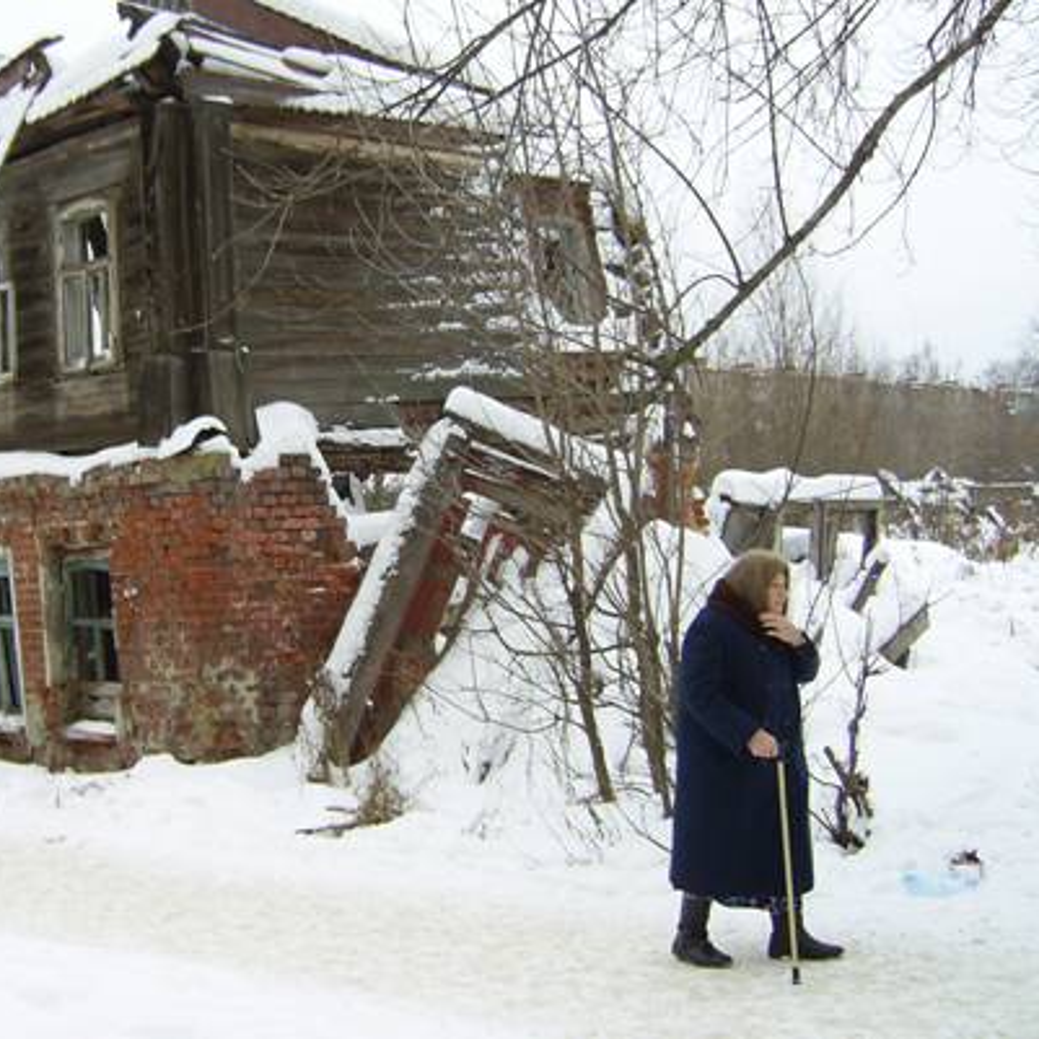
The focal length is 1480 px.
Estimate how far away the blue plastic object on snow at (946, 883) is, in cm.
709.4
